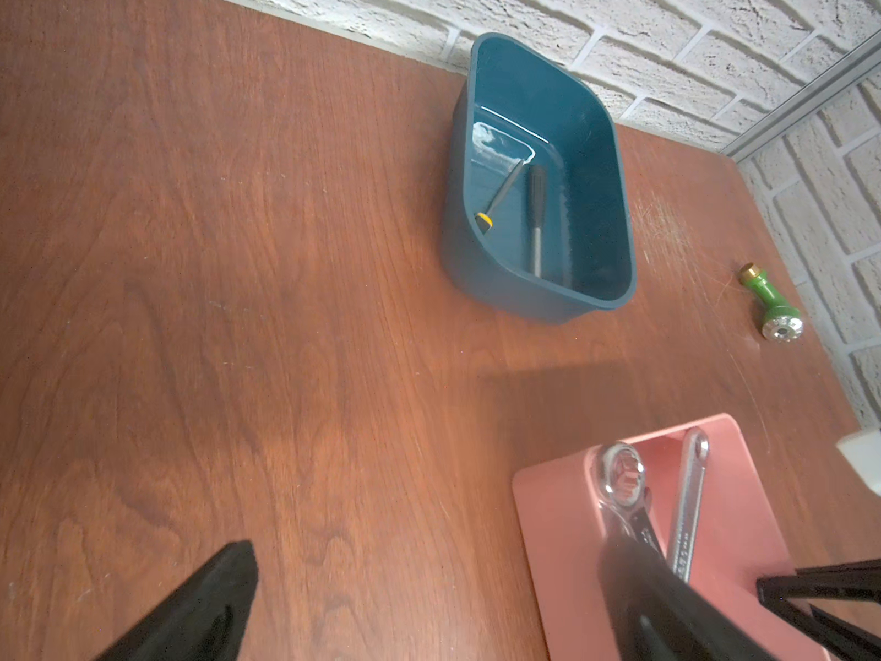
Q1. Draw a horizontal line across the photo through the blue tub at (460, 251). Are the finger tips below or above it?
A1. below

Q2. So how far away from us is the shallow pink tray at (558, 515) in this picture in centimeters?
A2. 23.0

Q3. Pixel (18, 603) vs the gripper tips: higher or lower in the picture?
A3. lower

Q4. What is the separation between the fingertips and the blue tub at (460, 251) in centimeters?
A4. 21.7

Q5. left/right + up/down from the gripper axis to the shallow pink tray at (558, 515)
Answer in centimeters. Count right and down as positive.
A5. [7.7, 11.1]

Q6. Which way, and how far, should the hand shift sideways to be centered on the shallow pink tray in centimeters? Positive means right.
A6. 7.7

